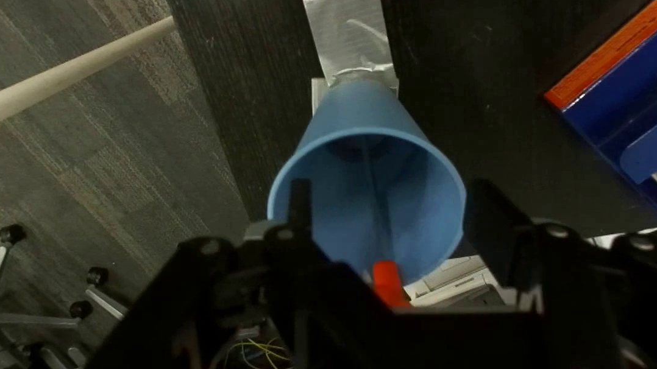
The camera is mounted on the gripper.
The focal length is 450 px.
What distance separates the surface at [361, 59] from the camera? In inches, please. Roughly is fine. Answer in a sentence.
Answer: The camera is separated from the surface at [361, 59] by 10 in.
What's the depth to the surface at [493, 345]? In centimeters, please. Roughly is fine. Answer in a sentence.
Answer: In this image, the depth of the surface at [493, 345] is roughly 8 cm.
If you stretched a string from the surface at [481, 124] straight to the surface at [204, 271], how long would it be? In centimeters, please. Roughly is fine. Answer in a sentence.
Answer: distance from the surface at [481, 124] to the surface at [204, 271] is roughly 21 cm
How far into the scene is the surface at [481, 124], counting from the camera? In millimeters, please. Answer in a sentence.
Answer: The estimated depth of the surface at [481, 124] from the camera is 271 mm.
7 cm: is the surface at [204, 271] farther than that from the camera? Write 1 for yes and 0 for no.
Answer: 1
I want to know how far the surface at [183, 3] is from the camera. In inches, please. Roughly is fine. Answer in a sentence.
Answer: The distance from the camera to the surface at [183, 3] is 9 in.
